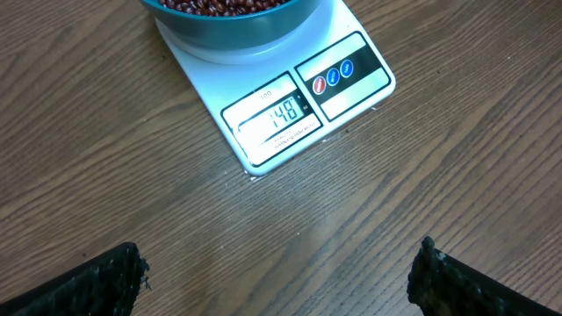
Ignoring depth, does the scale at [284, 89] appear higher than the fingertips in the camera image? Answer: Yes.
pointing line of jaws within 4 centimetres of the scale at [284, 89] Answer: yes
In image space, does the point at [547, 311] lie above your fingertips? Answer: No.
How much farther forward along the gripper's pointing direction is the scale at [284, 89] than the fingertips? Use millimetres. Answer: Along the gripper's pointing direction, the scale at [284, 89] lies ahead of the fingertips by 169 millimetres.
